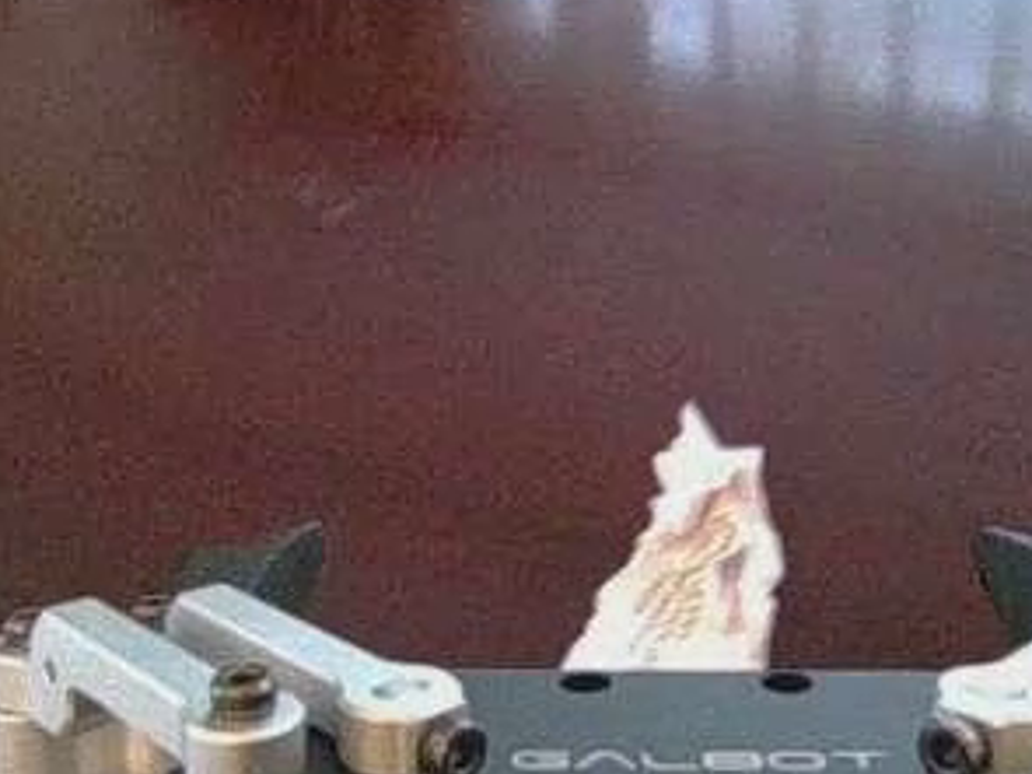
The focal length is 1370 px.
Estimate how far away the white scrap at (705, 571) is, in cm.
26.0
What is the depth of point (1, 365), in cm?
32.0
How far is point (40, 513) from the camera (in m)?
0.280
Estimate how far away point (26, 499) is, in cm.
28.4
